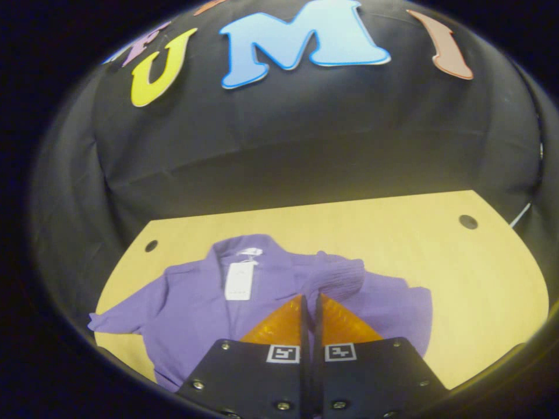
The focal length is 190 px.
Out of the garment at (199,302) and the spot at (364,226), which is closer in?
a. the spot at (364,226) b. the garment at (199,302)
-> b
Is the spot at (368,263) in front of the spot at (240,215), as seen from the camera?
a. Yes b. No
-> a
depth of the spot at (467,171)
a. 3.108 m b. 0.674 m c. 0.314 m d. 1.447 m
-> c
Which one is closer up, the spot at (252,227) or the spot at (341,108)?
a. the spot at (341,108) b. the spot at (252,227)
-> a
Say the depth of the spot at (299,96).
a. 0.186 m b. 0.309 m c. 0.112 m d. 0.512 m
-> b
Straight-line distance, the garment at (199,302) to the spot at (467,171)?
a. 0.125 m b. 0.742 m c. 0.410 m d. 0.227 m
-> b
